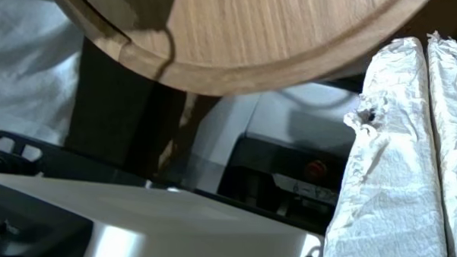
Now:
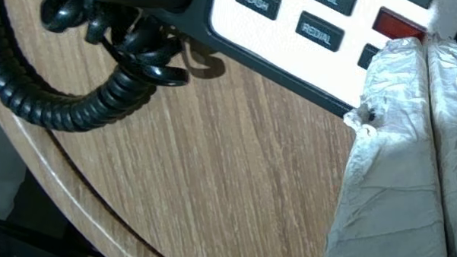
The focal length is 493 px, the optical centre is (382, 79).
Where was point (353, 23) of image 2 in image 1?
out of view
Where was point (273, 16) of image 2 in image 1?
out of view
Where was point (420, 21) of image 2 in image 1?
out of view
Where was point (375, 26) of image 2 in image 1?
out of view
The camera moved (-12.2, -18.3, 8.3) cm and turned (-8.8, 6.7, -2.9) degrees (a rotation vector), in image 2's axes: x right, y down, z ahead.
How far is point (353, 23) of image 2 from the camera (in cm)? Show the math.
Match in image 1: out of view, so can't triangulate
Depth ≈ 14.2 cm
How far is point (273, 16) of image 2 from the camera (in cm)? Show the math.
Match in image 1: out of view, so can't triangulate
Depth ≈ 15.0 cm
